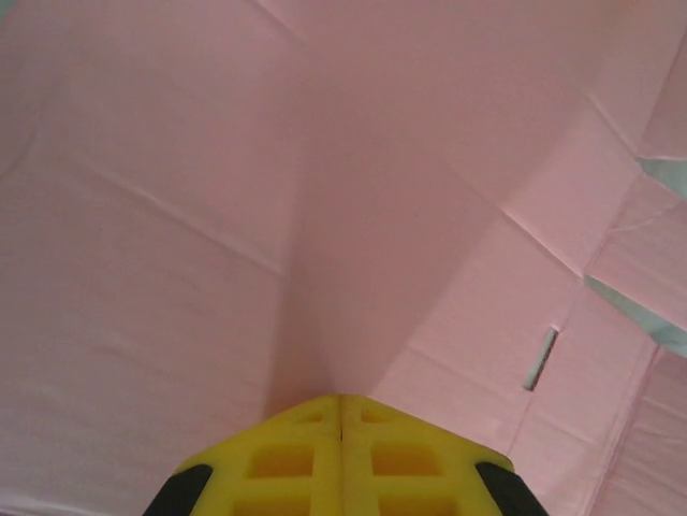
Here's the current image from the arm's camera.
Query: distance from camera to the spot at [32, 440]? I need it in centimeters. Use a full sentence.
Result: The z-distance from the camera to the spot at [32, 440] is 7.2 centimeters.
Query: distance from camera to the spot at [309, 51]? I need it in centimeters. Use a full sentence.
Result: The z-distance from the camera to the spot at [309, 51] is 8.6 centimeters.
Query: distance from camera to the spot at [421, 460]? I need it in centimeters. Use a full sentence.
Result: The z-distance from the camera to the spot at [421, 460] is 7.1 centimeters.
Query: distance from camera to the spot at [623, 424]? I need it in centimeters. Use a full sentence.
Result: The z-distance from the camera to the spot at [623, 424] is 14.7 centimeters.
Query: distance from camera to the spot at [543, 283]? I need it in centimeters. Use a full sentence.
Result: The z-distance from the camera to the spot at [543, 283] is 12.2 centimeters.
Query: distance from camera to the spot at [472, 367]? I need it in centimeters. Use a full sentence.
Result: The z-distance from the camera to the spot at [472, 367] is 11.4 centimeters.
